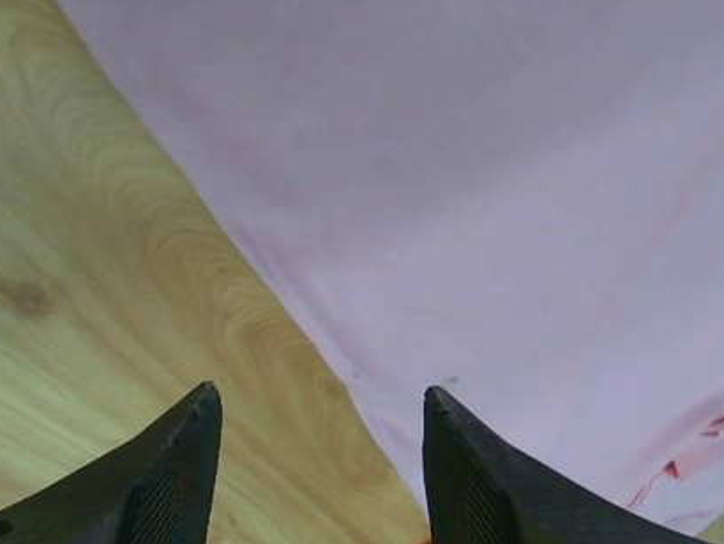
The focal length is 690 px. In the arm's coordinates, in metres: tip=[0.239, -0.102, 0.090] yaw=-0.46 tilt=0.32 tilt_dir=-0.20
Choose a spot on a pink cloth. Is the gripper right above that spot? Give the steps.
Pink cloth: at (534, 142)
Going straight down, the gripper lands at: (238, 191)
Error right in the image ~ 0.096 m
Error up in the image ~ 0.002 m
Image right, in the arm's axes = (cos(yaw), sin(yaw)) = (cos(-0.46), sin(-0.46)) = (0.896, -0.444)
Image up, in the arm's axes = (-sin(yaw), cos(yaw)) = (0.444, 0.896)
Move = error right * image right + error up * image up = 0.096 * (0.896, -0.444) + 0.002 * (0.444, 0.896) = (0.087, -0.041) m
Goal = tip + move = (0.239, -0.102) + (0.087, -0.041) = (0.326, -0.143) m
Distance to move = sqrt(0.087**2 + (-0.041)**2) = 0.096 m
Lined up (within 0.02 m)? 0.096 >= 0.02, so no
